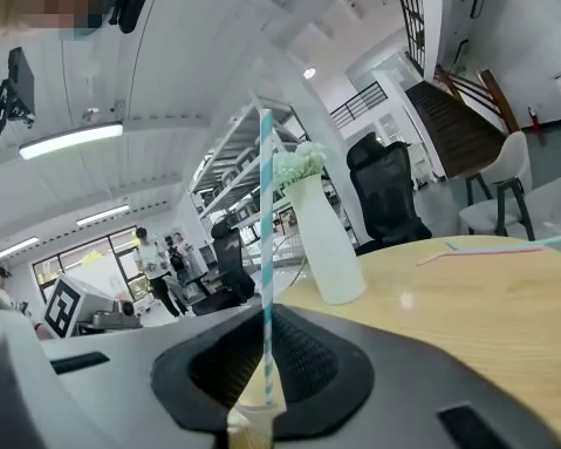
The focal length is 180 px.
viewer distance to the surface at x=199, y=239:
16.3ft.
the surface at x=364, y=252 to the surface at x=178, y=220 dist:
16.8ft.
distance camera to the surface at x=364, y=252:
4.0ft.
camera-to-surface at x=143, y=216 distance:
13.8ft.
